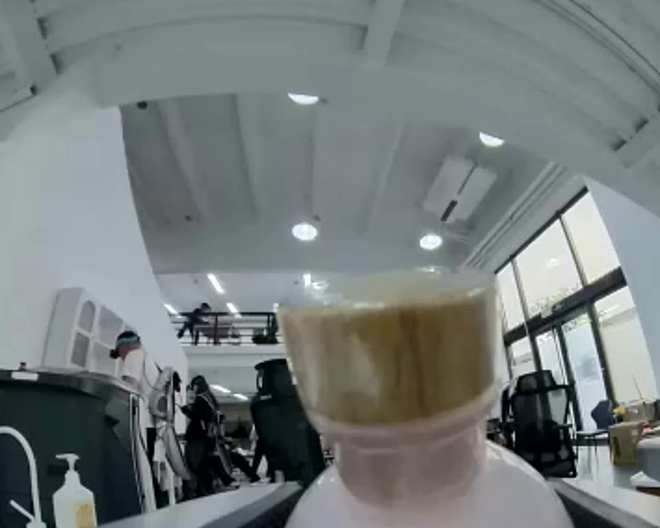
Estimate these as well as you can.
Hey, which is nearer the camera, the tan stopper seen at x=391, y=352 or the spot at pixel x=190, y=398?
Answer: the tan stopper seen at x=391, y=352
